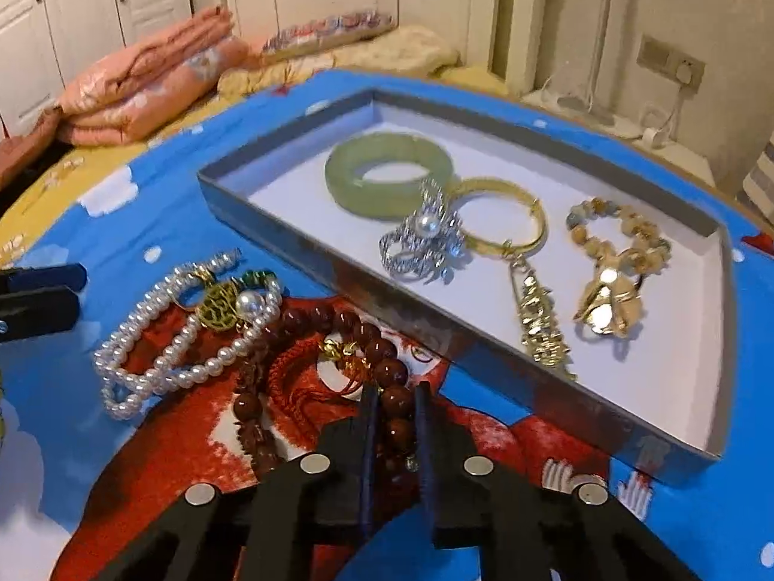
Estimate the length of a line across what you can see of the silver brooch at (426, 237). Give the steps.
Physical size: about 3.2 cm
Endpoints: (403, 220), (455, 259)
Size in pixels = sqrt((455 - 403)^2 + (259 - 220)^2) = 65 px
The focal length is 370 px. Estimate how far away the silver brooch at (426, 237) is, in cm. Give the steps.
Depth = focal length * physical size / size in pixels = 370 * 3.2 / 65 = 18.2 cm
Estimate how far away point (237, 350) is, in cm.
14.5
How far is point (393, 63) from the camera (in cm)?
74.9
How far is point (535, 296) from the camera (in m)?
0.16
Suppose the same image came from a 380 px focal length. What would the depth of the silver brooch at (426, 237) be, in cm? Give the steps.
Depth = focal length * physical size / size in pixels = 380 * 3.2 / 65 = 18.7 cm
